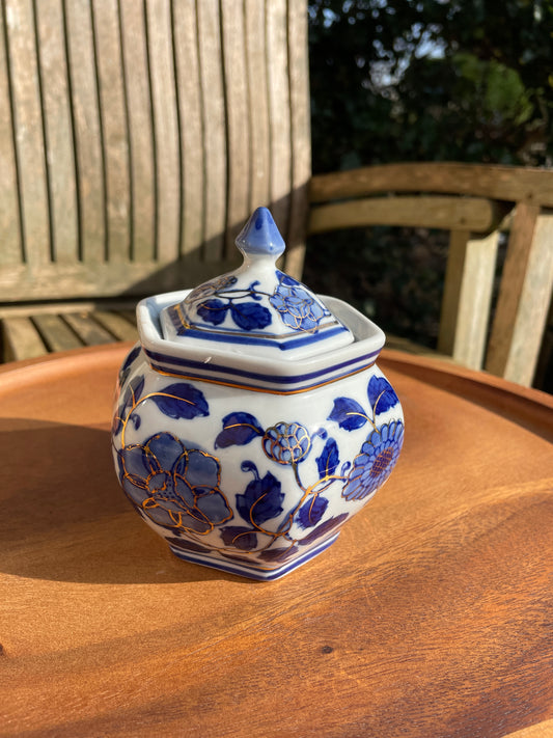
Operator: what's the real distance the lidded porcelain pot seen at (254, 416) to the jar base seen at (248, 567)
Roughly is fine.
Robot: 6 centimetres
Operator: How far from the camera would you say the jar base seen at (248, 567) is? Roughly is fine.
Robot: 36 centimetres
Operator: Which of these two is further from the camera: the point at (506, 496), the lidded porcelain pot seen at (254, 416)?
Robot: the point at (506, 496)
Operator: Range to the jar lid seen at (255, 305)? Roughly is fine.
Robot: 34 centimetres
